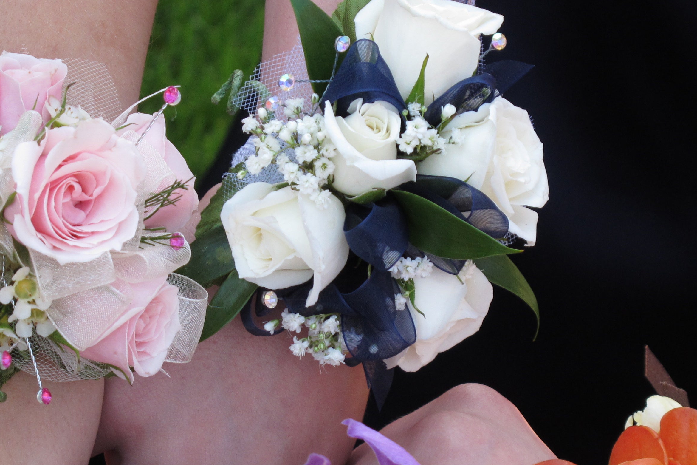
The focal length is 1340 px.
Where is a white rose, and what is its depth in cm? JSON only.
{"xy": [425, 36], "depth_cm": 39.5}
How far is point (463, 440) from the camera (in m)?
0.425
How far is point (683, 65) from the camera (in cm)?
51.3
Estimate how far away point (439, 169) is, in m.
0.402
